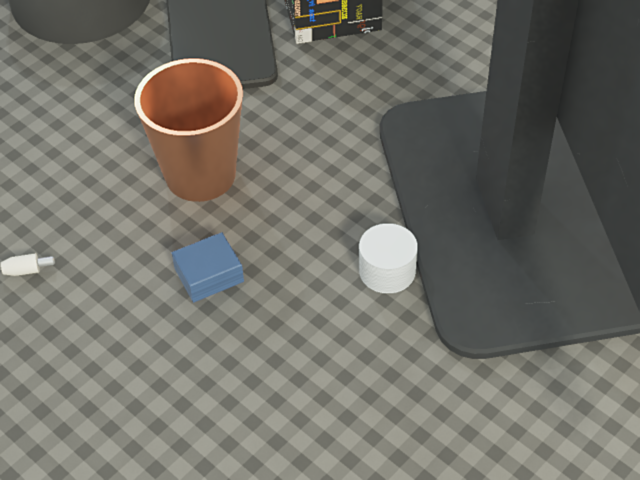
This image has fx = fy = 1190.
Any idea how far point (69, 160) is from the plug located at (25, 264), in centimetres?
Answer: Approximately 10.2 cm.
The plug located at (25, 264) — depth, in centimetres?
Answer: Approximately 77.4 cm.
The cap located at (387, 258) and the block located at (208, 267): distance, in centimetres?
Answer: Approximately 11.4 cm.
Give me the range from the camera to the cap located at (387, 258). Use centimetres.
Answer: Approximately 75.1 cm.
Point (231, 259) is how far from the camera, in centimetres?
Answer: Approximately 76.3 cm.
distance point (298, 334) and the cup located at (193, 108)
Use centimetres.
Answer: Approximately 18.1 cm.
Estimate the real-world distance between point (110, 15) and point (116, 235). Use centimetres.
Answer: Approximately 20.3 cm.
